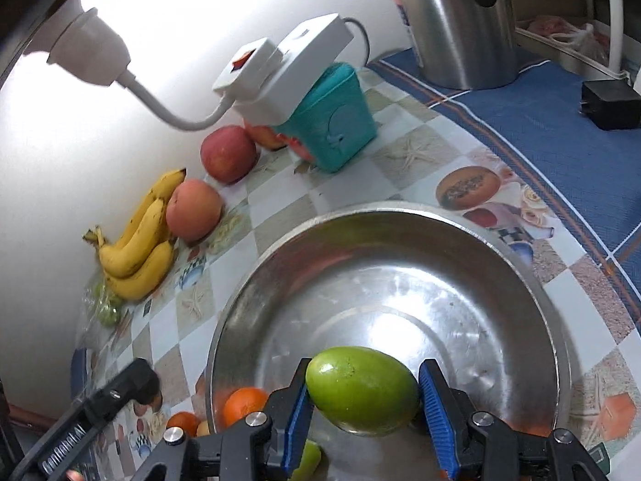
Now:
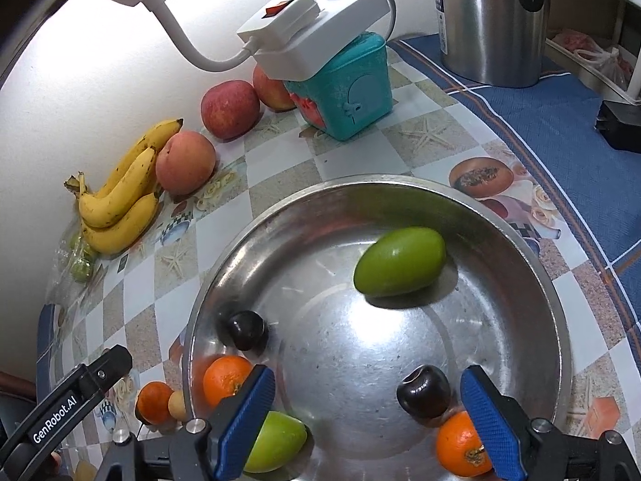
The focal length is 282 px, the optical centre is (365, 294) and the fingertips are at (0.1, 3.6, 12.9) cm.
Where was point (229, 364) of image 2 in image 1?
[246, 395]
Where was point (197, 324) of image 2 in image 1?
[216, 360]
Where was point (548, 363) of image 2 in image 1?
[545, 367]
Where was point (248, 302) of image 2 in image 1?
[261, 337]
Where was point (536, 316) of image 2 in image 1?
[528, 321]
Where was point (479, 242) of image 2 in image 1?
[465, 255]
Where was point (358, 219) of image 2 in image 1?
[353, 248]
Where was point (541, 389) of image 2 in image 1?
[542, 395]
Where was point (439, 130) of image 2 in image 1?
[423, 147]
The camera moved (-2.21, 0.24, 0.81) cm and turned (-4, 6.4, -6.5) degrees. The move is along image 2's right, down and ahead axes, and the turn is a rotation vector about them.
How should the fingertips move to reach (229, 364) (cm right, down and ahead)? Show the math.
Same point in image 1: (246, 395)
Lens distortion: too large to triangulate
Depth ≈ 15.6 cm
Right of the camera ≈ -8.4 cm
Down from the camera ≈ 4.3 cm
From the fingertips = (right, down, depth) - fingertips = (-8.4, 4.3, 15.6) - (0.1, 3.6, 12.9) = (-8.5, 0.7, 2.7) cm
If I closed now, would that point be between the fingertips? no
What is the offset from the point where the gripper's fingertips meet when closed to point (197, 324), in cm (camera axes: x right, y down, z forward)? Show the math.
Same point in image 1: (216, 360)
Lens distortion: large, but it has little effect on this depth
Without the rotation = (216, 360) rotated by (4, -6.4, 6.5) degrees = (169, 323)
Disparity in x = 169 - 197 = -28 px
Pixels from centre = 169 - 365 = -196 px
Depth = (focal length · move right - pixels from centre · move ahead) / disparity = (282 · (-2.21) - (-196) · 0.81) / (-28) = (-623.22 - (-158.76)) / (-28) = -464.46 / (-28) = 16.6 cm
Right of the camera ≈ -11.3 cm
Down from the camera ≈ 2.0 cm
From the fingertips = (right, down, depth) - fingertips = (-11.3, 2.0, 16.6) - (0.1, 3.6, 12.9) = (-11.4, -1.6, 3.7) cm
If I closed now, would that point be between the fingertips? no
